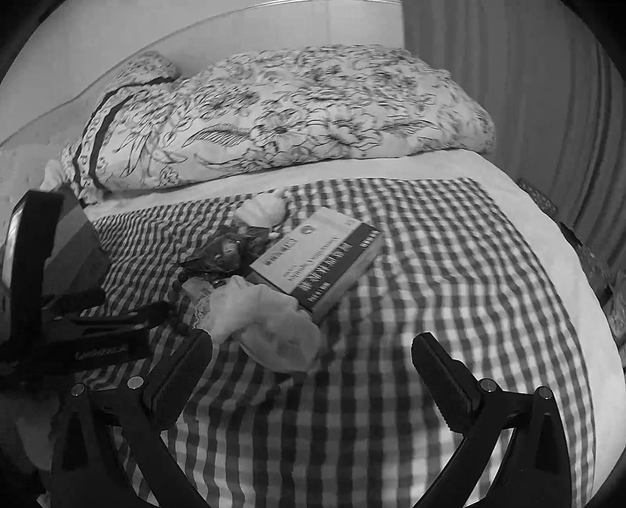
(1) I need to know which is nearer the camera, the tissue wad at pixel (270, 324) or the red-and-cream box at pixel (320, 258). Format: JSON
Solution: {"value": "tissue wad"}
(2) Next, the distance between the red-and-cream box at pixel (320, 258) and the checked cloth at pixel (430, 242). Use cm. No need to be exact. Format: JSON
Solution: {"value_cm": 12}
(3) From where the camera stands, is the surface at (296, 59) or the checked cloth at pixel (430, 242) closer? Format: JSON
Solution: {"value": "checked cloth at pixel (430, 242)"}
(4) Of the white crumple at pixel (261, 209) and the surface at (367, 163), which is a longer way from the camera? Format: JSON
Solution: {"value": "surface at (367, 163)"}
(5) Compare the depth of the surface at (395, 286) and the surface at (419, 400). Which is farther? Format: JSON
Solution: {"value": "surface at (395, 286)"}
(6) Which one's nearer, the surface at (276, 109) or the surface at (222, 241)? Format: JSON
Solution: {"value": "surface at (222, 241)"}
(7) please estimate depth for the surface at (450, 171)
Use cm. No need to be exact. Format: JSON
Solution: {"value_cm": 37}
